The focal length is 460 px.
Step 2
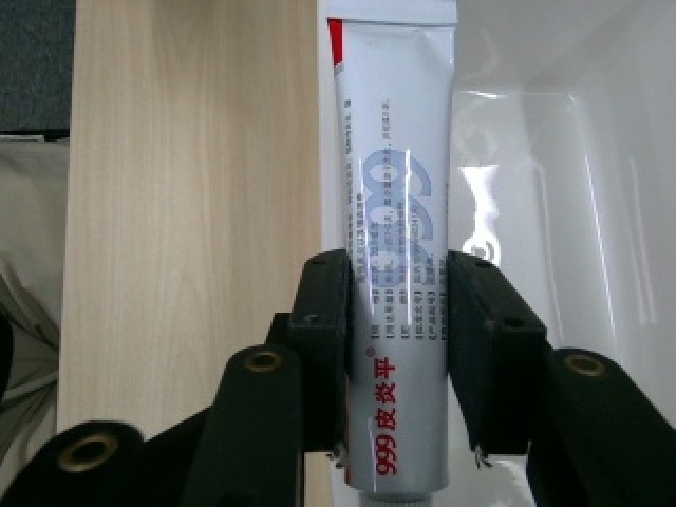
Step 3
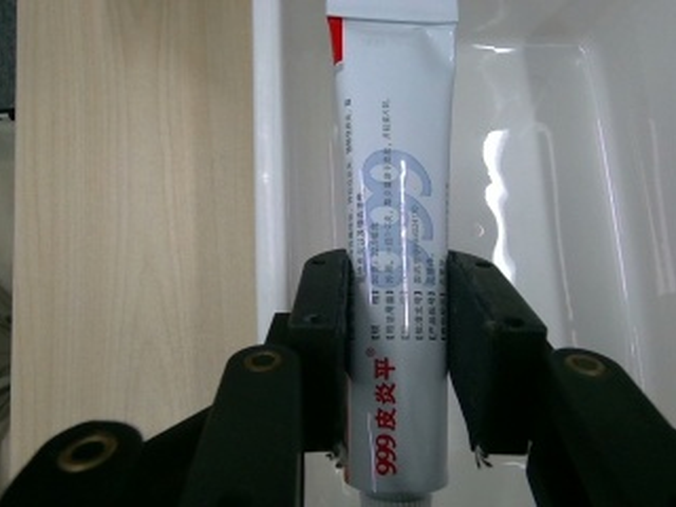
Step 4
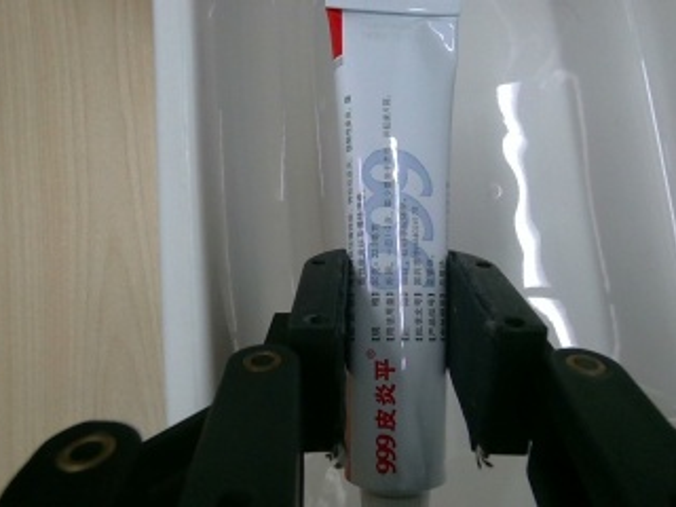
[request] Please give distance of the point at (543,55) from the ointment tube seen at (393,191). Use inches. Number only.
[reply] 6.6
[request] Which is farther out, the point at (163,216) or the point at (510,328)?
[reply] point at (163,216)
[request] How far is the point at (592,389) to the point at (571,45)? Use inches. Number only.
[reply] 7.9
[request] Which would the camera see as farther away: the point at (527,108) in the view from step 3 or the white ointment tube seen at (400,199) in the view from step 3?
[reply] point at (527,108) in the view from step 3
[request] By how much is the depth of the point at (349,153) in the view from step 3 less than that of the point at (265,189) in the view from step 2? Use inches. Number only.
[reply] 7.5
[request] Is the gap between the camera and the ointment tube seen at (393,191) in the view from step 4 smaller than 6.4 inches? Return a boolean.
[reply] true
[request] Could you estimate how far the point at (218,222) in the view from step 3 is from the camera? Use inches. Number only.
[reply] 9.7
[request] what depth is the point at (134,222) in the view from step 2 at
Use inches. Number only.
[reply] 10.8
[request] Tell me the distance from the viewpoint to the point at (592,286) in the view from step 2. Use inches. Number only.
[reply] 10.6
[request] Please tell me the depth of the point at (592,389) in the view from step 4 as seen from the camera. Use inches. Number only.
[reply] 2.4
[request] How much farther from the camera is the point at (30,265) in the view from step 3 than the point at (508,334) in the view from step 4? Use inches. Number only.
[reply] 6.7
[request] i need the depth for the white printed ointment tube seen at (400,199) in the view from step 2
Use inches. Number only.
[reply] 3.4
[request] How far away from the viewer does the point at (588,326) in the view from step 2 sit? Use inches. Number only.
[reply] 10.4
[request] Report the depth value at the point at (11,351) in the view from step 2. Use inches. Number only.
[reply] 13.6
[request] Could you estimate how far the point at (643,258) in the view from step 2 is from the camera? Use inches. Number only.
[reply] 10.5
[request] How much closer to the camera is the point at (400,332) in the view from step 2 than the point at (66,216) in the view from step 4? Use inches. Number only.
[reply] 5.3
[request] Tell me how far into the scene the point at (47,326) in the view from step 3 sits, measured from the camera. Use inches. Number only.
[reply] 9.3
